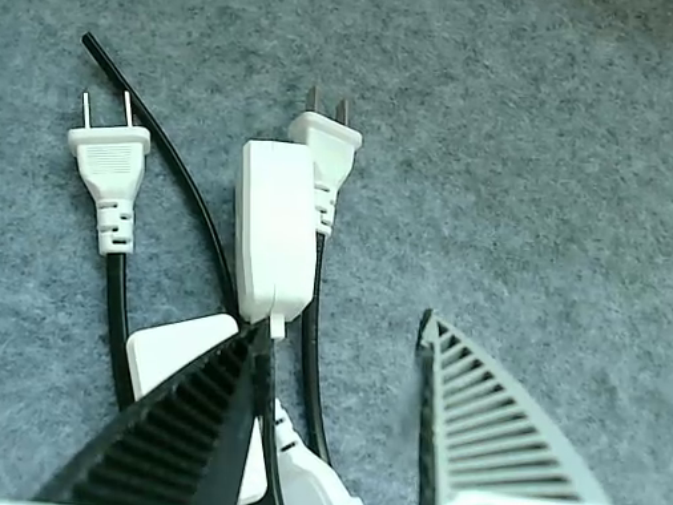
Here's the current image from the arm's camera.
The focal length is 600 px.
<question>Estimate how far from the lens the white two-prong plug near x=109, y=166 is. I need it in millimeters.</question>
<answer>178 millimeters</answer>
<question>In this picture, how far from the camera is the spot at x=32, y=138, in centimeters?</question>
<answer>18.6 centimeters</answer>
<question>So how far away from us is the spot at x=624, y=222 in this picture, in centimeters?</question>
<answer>23.8 centimeters</answer>
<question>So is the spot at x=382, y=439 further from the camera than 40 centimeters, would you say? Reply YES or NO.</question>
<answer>NO</answer>
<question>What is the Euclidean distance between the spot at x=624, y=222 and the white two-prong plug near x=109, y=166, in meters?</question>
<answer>0.189 meters</answer>
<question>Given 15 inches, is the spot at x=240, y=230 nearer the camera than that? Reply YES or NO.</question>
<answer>YES</answer>
